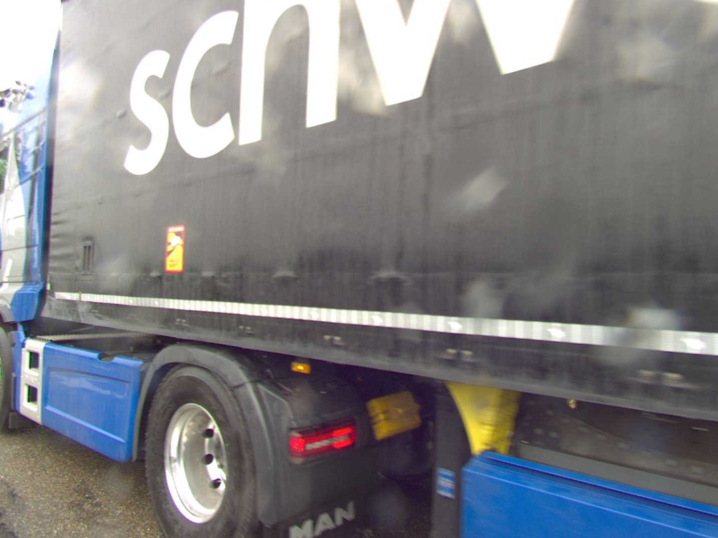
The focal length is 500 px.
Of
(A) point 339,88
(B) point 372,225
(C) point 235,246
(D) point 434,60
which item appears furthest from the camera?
(C) point 235,246

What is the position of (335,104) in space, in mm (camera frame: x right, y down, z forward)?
(-96, -639, 2003)

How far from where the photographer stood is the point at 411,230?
180 centimetres

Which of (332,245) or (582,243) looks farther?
(332,245)

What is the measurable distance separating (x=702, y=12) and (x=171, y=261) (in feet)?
7.98

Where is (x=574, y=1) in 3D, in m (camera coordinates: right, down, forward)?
(0.60, -0.73, 1.42)

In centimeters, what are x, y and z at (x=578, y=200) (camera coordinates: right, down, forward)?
(61, -19, 142)

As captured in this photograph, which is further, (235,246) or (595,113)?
(235,246)

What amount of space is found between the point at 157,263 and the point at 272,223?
1.13 m

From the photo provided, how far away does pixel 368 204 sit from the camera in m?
1.84

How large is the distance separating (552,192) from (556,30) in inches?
17.8

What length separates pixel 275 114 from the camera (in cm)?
222

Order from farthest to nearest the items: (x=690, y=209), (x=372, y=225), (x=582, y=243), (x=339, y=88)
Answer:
(x=339, y=88)
(x=372, y=225)
(x=582, y=243)
(x=690, y=209)

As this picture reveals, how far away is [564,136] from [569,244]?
0.30 meters

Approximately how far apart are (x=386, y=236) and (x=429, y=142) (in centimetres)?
37

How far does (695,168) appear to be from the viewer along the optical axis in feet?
4.02

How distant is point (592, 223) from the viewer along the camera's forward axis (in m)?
1.37

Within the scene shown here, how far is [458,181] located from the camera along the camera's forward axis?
164cm

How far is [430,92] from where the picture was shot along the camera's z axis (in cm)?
173

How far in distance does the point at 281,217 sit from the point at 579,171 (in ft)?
4.19

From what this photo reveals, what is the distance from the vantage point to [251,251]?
2360 millimetres

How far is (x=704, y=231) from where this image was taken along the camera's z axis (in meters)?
1.19

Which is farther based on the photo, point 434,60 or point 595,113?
point 434,60
